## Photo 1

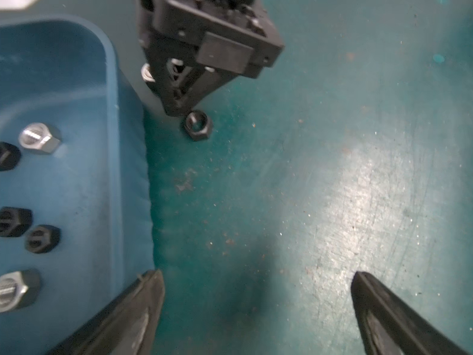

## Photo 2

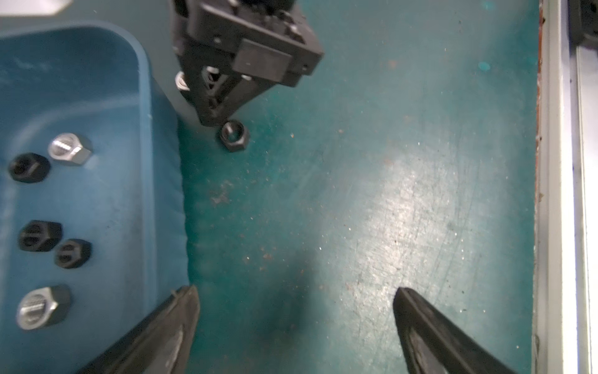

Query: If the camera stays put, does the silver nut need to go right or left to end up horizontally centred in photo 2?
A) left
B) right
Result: B) right
